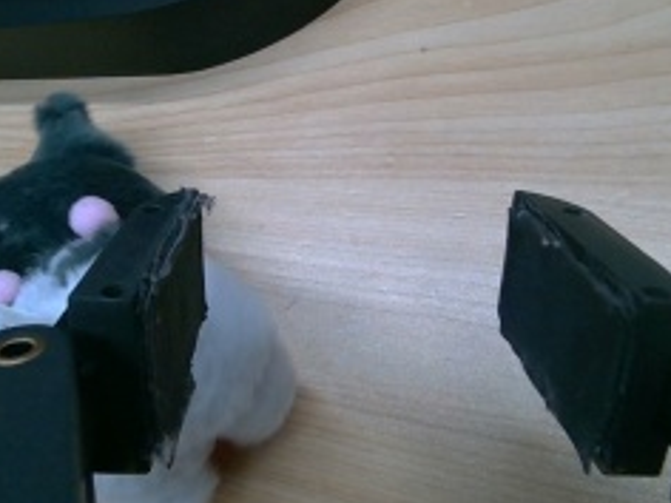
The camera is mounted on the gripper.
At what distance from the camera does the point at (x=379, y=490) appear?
13.3 cm
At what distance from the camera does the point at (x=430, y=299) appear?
15.2 cm
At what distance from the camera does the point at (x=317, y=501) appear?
13.5 cm
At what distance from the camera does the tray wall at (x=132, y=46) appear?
21.9 cm
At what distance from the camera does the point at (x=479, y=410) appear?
13.5 cm
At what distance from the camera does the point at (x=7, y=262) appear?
13.5 cm
